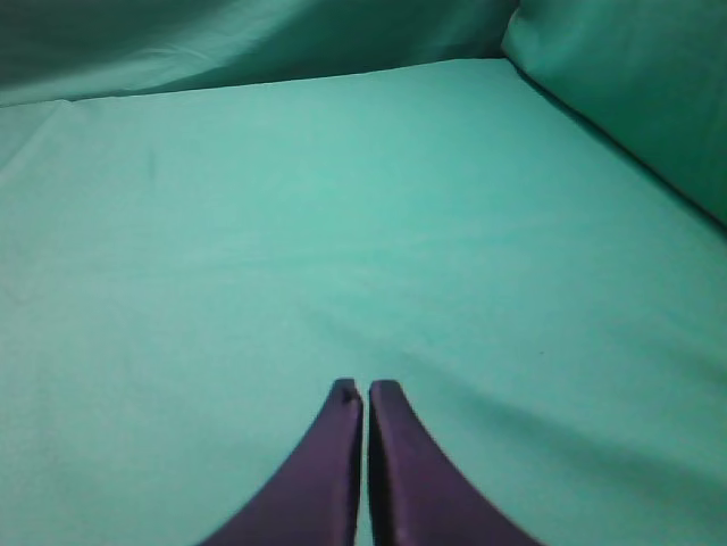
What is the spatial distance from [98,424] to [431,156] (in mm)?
306

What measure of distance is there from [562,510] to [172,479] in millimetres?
170

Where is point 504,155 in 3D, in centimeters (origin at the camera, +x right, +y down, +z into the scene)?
(11.2, -7.8, 44.8)

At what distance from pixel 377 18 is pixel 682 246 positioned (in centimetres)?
40.5

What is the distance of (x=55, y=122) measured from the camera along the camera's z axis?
1.838 feet

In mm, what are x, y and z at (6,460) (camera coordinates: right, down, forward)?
(-171, 99, 266)

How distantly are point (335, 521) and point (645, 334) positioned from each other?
27.6cm

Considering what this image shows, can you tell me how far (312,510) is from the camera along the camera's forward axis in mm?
69

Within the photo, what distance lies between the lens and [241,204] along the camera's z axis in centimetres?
42.4

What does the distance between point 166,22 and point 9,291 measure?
357 millimetres

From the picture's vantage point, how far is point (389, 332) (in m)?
0.312

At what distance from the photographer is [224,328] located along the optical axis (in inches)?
12.78

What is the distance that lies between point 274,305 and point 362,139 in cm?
20.8

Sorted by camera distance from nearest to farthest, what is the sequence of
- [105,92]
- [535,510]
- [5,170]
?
[535,510]
[5,170]
[105,92]

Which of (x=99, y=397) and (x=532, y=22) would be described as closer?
(x=99, y=397)

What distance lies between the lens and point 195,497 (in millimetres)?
247

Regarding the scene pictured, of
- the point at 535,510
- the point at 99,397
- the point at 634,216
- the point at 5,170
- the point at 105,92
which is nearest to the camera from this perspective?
the point at 535,510

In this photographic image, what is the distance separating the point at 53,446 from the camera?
0.271 m

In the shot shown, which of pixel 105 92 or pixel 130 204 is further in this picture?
pixel 105 92

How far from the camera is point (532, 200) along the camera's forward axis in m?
0.398

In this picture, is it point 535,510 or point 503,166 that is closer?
point 535,510

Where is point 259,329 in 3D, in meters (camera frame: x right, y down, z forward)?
(-0.061, 0.044, 0.322)

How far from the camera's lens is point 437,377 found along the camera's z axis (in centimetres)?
28.7
